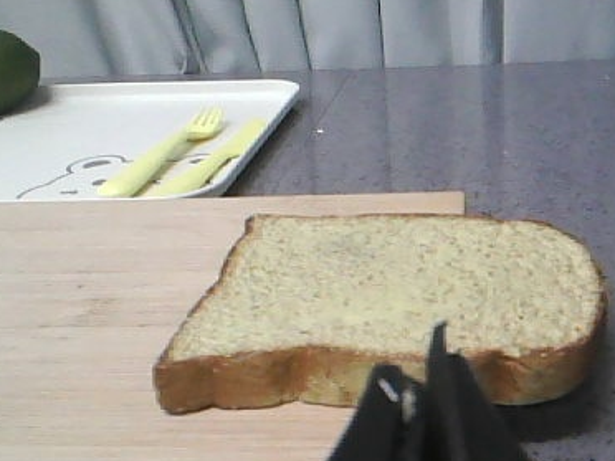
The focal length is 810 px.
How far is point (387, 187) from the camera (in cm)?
47.5
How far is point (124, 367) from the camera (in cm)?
28.2
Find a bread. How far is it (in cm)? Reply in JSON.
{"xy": [318, 298], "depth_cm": 28.1}
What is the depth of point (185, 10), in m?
0.775
